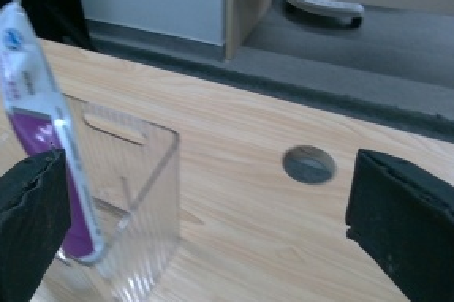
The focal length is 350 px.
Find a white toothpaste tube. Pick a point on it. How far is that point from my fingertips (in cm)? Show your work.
Where the fingertips would meet: pixel (206, 163), depth ≈ 11.2 cm
White toothpaste tube: pixel (34, 100), depth ≈ 22.1 cm
Ahead = object depth - fingertip depth = 22.1 - 11.2 = 10.9 cm
Right of the fingertips ≈ -10.3 cm
Down from the fingertips ≈ -3.4 cm
Total distance = √(ahead² + right² + down²) = √(10.9² + (-10.3)² + (-3.4)²) = 15.4 cm
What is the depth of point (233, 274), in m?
0.261
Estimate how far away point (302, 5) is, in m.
1.655
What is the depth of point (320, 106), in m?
1.258
